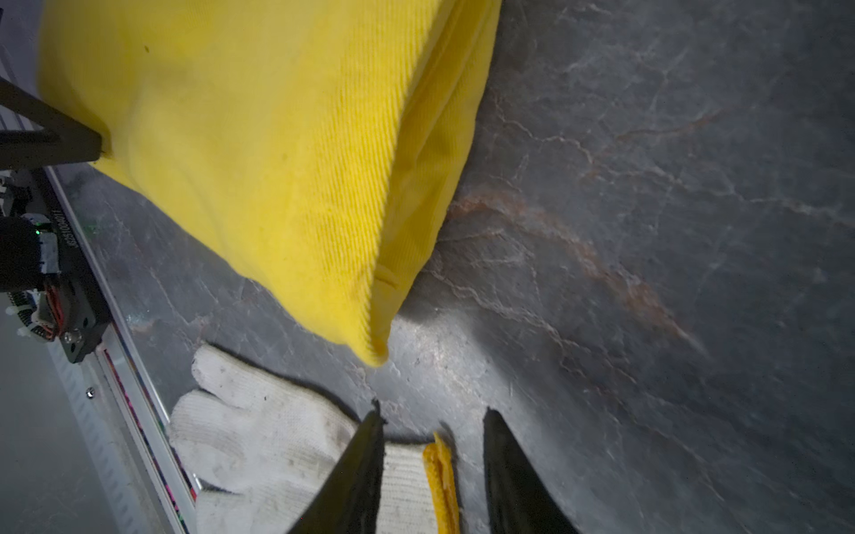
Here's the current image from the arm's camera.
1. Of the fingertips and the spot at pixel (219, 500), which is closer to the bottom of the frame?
The spot at pixel (219, 500).
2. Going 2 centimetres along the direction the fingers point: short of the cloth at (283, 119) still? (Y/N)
Y.
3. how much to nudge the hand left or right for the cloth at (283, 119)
Left 5.0 centimetres.
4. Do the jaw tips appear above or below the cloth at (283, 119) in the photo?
Below.
